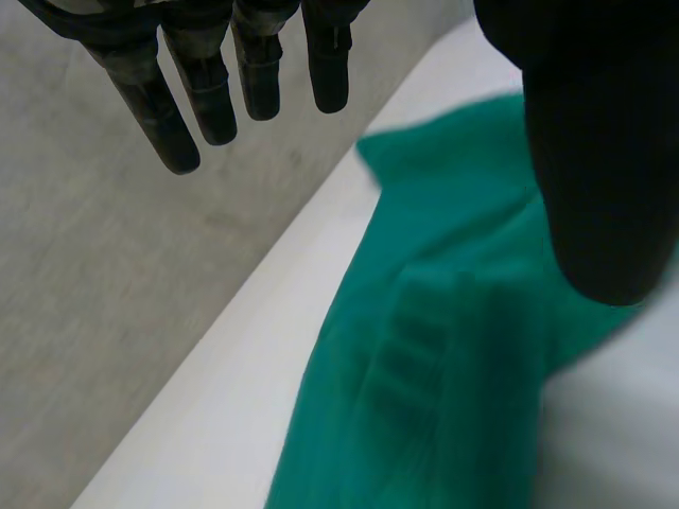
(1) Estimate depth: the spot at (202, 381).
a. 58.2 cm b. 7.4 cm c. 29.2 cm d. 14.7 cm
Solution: a
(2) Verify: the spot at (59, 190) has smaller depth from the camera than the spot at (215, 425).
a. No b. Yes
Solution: a
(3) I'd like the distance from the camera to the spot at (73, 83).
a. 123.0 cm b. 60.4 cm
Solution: b
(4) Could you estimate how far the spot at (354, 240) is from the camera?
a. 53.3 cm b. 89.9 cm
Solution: a
